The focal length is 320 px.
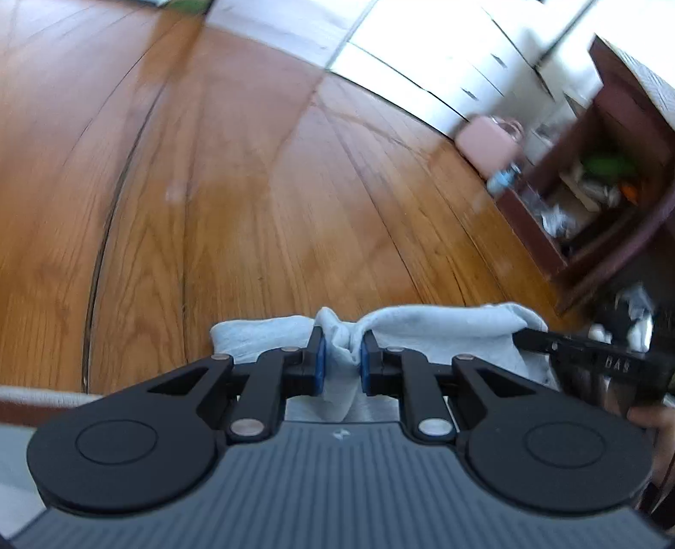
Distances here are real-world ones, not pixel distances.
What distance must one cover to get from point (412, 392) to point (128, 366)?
0.194m

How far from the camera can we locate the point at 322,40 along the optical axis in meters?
0.855

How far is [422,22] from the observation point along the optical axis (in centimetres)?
83.7

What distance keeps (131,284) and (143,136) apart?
9.03 inches

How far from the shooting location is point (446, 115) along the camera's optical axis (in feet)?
3.968

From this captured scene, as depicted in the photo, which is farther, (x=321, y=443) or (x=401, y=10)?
(x=401, y=10)

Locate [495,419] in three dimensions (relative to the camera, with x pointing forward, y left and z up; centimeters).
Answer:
(6.1, -3.5, -3.3)

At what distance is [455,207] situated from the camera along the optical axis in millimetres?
636

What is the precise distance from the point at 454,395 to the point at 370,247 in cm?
31.3

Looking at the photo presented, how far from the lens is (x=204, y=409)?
69mm

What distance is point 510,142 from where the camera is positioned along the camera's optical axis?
1.009 metres

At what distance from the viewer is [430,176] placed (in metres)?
0.680

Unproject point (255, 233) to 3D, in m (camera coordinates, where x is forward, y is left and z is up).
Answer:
(0.316, 0.083, 0.041)

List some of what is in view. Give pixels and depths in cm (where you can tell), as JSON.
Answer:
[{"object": "wooden floor", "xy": [250, 201], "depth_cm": 34.4}, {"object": "pale blue-grey garment", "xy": [443, 334]}]

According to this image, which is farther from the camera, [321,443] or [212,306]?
[212,306]

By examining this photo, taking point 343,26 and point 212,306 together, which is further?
point 343,26

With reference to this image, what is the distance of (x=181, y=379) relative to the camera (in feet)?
0.263

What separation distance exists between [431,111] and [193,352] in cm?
131.3
